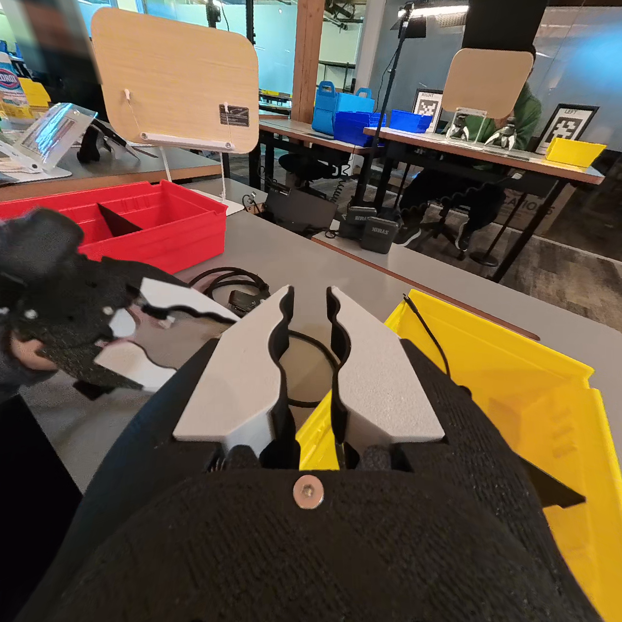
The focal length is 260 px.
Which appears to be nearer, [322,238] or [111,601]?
[111,601]

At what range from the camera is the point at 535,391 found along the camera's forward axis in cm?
32.8

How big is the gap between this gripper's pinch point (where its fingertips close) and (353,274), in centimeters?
44.0

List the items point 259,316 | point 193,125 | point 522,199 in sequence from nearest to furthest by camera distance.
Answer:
point 259,316 < point 193,125 < point 522,199

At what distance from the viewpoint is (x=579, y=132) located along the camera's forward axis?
1737mm

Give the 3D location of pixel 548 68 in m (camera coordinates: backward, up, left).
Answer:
(-2.514, 2.333, -2.290)

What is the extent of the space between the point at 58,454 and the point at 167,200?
534 mm

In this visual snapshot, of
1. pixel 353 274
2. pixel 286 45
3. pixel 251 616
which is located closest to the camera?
pixel 251 616

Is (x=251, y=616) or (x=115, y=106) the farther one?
(x=115, y=106)

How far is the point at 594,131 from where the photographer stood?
8.255ft

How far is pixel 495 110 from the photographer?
50.13 inches

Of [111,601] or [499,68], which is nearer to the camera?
[111,601]

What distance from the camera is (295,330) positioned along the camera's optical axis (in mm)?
423

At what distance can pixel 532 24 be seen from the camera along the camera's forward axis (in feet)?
3.41

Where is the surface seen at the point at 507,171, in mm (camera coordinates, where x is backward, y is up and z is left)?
(-1415, 758, -1066)

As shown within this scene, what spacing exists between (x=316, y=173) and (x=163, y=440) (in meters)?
2.87

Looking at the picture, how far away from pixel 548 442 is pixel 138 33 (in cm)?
99.8

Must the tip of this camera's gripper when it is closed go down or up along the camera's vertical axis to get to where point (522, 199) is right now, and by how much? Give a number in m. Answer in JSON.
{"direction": "up", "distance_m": 0.885}

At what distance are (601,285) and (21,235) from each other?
139.26 inches

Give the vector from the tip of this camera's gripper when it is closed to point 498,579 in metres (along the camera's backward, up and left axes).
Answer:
(0.113, -0.055, -0.029)

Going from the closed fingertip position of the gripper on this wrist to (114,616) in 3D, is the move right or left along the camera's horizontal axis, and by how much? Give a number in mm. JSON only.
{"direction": "left", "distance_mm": 28}

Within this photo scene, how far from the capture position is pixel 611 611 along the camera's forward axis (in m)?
0.15

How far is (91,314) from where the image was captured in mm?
202

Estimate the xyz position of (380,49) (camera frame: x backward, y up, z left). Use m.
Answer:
(-3.191, 3.199, -0.850)

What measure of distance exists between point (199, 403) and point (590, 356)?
0.66m

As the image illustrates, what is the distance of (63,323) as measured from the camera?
19.1 centimetres

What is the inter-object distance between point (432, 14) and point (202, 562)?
6.326 feet
